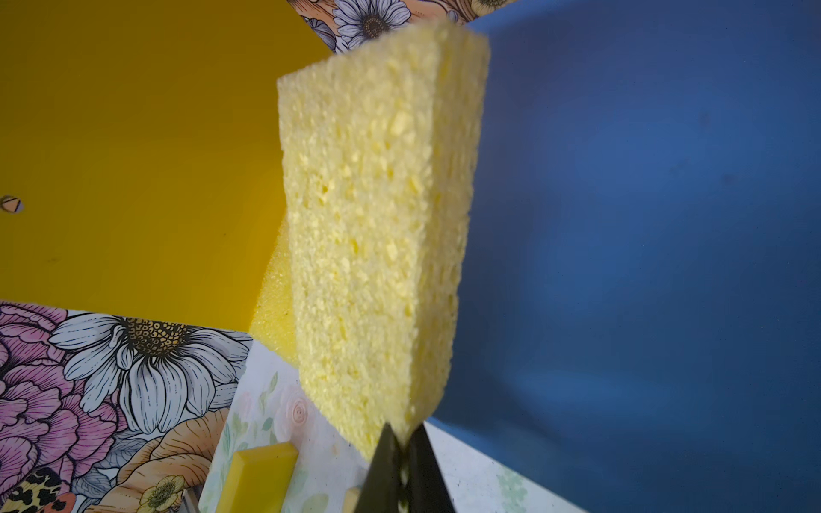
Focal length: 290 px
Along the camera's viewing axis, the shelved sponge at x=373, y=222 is 8 cm out.
